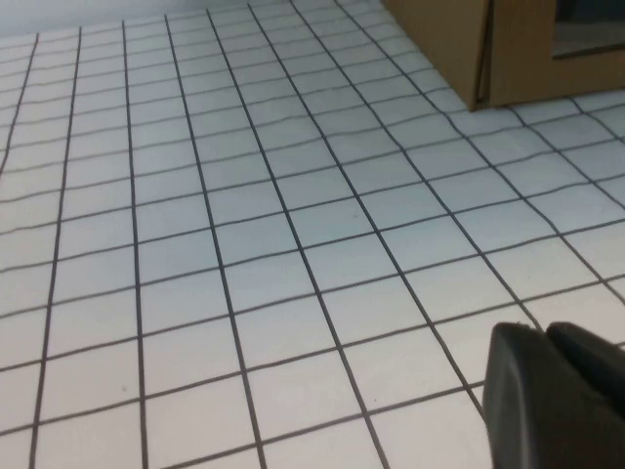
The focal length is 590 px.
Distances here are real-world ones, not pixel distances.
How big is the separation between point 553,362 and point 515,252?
248 millimetres

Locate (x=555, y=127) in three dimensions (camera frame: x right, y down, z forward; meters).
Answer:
(0.172, -0.081, 0.428)

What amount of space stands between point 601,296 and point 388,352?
0.114 metres

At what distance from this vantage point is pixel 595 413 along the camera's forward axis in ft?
0.275

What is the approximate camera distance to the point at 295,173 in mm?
416

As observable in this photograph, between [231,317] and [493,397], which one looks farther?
[231,317]

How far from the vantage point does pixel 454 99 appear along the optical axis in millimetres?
476

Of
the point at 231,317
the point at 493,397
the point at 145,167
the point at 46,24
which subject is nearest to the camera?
the point at 493,397

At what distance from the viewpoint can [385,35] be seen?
1.931ft

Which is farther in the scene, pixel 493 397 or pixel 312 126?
pixel 312 126

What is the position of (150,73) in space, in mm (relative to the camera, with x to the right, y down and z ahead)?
(-155, -158, 566)

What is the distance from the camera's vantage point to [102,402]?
0.282 meters

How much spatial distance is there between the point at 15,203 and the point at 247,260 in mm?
184

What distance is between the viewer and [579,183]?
37.7cm

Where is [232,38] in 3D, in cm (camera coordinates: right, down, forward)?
(-8.5, -20.9, 61.8)

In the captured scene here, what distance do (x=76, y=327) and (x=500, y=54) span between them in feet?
1.081

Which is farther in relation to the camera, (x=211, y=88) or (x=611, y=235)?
(x=211, y=88)

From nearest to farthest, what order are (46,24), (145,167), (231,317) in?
(231,317)
(145,167)
(46,24)

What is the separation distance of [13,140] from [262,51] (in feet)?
0.792

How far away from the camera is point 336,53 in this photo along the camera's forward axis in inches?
22.30

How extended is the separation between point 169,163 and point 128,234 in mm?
81

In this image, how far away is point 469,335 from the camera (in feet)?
0.963

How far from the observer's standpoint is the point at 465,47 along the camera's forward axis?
1.469ft
